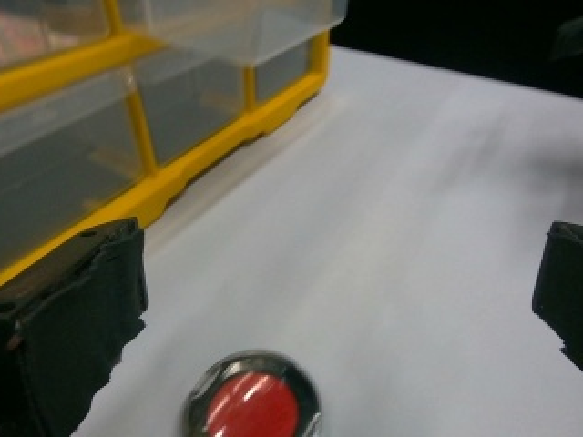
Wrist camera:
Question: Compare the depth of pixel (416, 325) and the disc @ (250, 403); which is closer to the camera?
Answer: The disc @ (250, 403)

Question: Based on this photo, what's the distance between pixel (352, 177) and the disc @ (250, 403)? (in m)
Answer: Approximately 0.207 m

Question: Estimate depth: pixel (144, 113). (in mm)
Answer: Approximately 260 mm

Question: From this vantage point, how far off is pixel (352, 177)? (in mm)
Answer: Approximately 336 mm

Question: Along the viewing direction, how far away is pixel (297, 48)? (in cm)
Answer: Approximately 40.0 cm

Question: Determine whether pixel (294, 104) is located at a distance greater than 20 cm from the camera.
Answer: Yes

